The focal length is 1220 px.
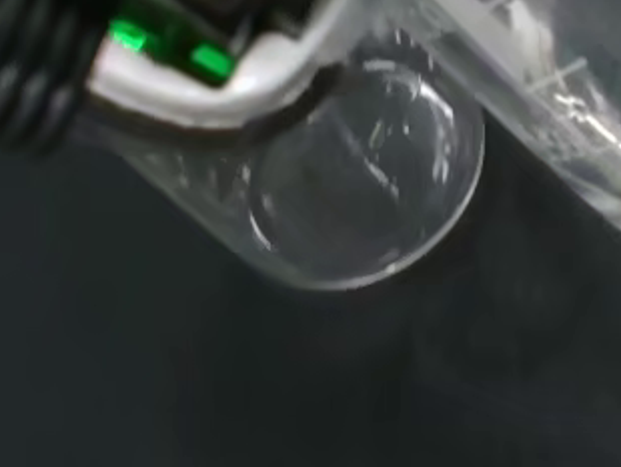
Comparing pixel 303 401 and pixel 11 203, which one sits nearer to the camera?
pixel 303 401

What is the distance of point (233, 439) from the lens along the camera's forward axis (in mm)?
256

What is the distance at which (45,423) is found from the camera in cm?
27.8

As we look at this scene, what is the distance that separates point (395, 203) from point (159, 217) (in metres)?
0.060

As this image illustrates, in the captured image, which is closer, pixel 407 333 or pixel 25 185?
pixel 407 333

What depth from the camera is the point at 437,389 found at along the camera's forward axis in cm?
24.1

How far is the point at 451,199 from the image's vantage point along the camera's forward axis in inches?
10.21

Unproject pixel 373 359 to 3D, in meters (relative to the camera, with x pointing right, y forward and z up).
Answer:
(0.013, 0.251, -0.026)

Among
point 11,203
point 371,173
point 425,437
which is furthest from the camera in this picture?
point 11,203

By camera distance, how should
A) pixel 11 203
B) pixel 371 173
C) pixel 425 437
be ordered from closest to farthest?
1. pixel 425 437
2. pixel 371 173
3. pixel 11 203

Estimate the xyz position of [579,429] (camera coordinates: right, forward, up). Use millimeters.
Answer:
(50, 225, -37)

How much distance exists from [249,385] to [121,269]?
49 mm

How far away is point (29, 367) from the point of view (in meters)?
0.288

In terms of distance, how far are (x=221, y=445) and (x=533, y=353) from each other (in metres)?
0.068

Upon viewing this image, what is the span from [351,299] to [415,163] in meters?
0.034

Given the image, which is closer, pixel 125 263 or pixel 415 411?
pixel 415 411

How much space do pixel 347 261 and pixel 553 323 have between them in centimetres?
4.9

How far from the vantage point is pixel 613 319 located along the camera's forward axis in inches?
9.15

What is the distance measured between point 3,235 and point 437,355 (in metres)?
0.123

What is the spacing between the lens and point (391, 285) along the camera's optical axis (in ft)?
0.842

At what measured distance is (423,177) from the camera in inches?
10.41

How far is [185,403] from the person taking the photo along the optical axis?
26.5 centimetres

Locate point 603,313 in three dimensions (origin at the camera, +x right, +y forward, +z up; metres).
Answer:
(0.057, 0.234, -0.016)
